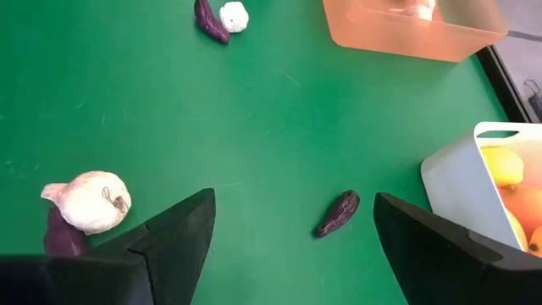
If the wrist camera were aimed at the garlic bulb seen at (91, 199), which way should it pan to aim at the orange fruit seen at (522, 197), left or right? Right.
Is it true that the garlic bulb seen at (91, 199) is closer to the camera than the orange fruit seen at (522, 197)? Yes.
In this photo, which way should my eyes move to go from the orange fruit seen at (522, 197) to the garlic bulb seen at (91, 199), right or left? Left.
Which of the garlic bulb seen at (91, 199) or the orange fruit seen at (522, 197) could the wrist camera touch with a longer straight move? The orange fruit.
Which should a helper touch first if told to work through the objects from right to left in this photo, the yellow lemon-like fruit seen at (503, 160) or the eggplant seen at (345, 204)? The yellow lemon-like fruit.
